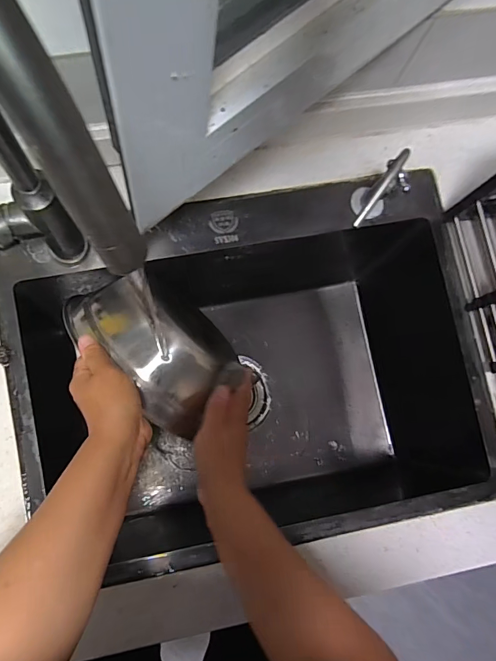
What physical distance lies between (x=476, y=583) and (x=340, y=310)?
3.313 feet

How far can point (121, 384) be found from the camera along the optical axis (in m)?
0.353

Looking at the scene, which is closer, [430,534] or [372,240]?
[430,534]

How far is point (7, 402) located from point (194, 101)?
1.230ft

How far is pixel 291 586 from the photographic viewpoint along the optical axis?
1.048ft

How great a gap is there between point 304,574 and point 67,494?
0.693ft

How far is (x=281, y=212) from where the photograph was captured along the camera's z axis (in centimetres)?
57.2

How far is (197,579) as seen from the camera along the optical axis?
0.434 metres

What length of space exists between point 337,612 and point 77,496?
9.22 inches

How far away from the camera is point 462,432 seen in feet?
1.898

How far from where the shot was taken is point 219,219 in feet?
1.816

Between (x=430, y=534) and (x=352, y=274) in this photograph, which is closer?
(x=430, y=534)

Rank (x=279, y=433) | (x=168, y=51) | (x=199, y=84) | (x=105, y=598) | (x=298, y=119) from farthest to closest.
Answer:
1. (x=279, y=433)
2. (x=298, y=119)
3. (x=105, y=598)
4. (x=199, y=84)
5. (x=168, y=51)

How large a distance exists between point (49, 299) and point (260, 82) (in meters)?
0.362

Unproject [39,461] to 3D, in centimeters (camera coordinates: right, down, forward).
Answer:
(-24.5, 15.5, 43.1)

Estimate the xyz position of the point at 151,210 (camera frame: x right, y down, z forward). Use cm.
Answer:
(-7.6, -9.0, 32.1)

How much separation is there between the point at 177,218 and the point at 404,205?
1.017ft

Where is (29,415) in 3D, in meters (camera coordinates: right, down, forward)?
(-0.258, 0.100, 0.440)

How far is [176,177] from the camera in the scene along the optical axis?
321 millimetres

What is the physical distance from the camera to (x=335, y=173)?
60.2cm

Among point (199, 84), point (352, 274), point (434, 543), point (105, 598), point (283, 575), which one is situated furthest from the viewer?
point (352, 274)

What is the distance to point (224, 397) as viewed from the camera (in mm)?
424

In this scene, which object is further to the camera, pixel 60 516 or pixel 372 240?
pixel 372 240
